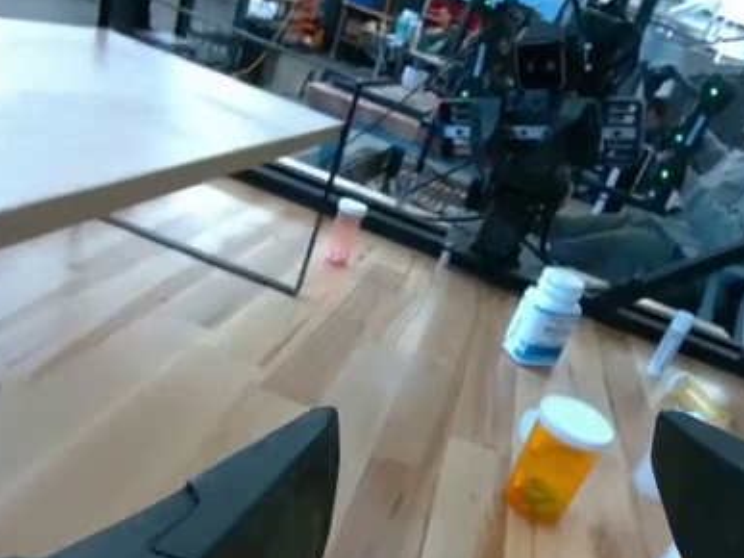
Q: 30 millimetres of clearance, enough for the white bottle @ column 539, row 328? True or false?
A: false
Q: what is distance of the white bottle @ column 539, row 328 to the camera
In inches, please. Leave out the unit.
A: 21.9
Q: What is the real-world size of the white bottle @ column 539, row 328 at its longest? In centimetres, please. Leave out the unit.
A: 9.3
